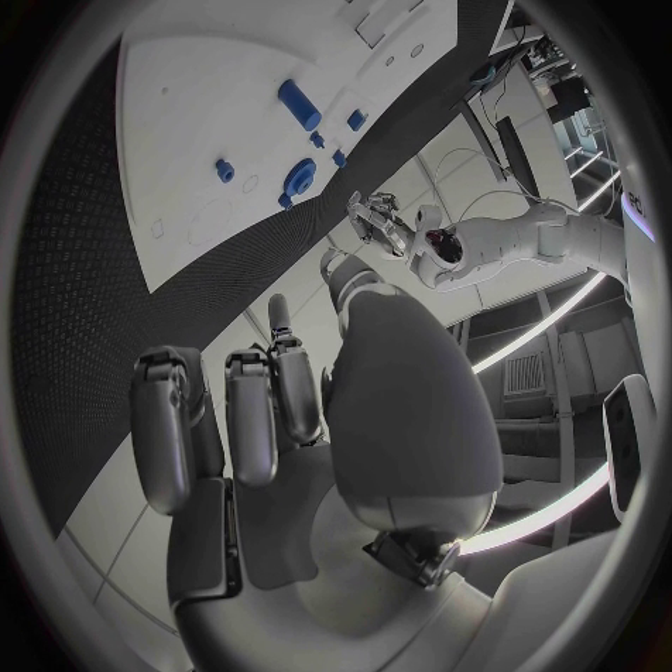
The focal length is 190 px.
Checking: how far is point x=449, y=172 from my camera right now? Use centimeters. 104.6 cm
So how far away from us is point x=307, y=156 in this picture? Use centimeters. 23.7 cm
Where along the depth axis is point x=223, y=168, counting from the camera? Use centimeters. 11.6 cm
